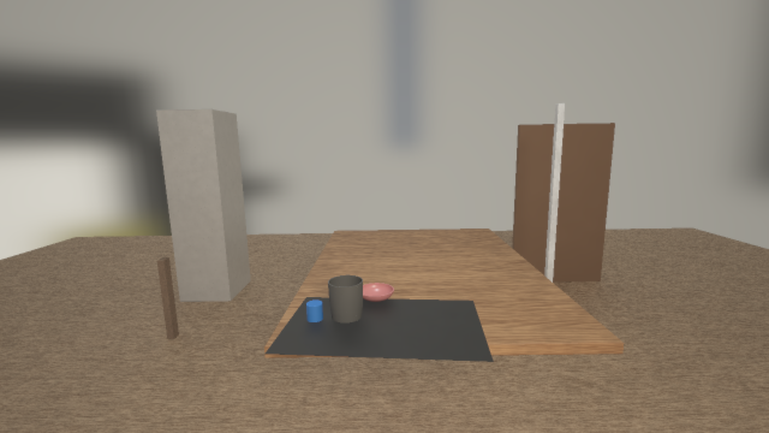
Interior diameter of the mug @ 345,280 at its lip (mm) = 84
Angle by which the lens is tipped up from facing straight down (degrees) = 79
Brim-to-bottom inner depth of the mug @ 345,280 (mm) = 90
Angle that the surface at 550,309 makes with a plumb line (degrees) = 90
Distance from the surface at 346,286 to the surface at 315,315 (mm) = 115
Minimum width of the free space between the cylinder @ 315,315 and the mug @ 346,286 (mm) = 18
